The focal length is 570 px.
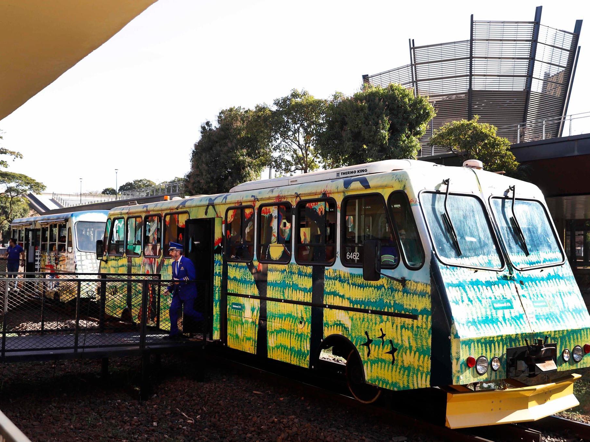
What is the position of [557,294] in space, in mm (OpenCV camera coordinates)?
(3119, 876, 6748)

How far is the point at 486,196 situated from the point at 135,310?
6.75 m

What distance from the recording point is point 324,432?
20.9 feet

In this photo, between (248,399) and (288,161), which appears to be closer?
(248,399)

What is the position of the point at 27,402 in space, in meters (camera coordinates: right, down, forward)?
(-3.61, 2.45, 7.83)

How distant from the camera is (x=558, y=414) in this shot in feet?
25.0

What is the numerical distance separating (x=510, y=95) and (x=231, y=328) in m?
25.5

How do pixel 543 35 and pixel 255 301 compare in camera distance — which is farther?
pixel 543 35

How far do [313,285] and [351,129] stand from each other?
14.6 m

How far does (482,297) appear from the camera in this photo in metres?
6.10

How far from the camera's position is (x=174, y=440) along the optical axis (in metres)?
6.53

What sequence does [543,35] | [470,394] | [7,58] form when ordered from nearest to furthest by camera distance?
[7,58], [470,394], [543,35]

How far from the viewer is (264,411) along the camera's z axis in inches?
289

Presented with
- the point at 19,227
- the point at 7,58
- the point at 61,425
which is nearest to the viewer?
the point at 7,58

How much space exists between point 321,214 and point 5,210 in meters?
48.9

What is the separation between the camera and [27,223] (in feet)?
76.7

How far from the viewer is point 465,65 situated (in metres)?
30.2

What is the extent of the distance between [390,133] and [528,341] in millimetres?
16297

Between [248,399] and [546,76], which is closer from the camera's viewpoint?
[248,399]

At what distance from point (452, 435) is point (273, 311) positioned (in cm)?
309

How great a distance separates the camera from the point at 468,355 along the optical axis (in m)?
5.69

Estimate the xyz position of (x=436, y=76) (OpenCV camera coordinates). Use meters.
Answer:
(7.84, -7.99, 31.56)

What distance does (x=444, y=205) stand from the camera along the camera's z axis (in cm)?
652
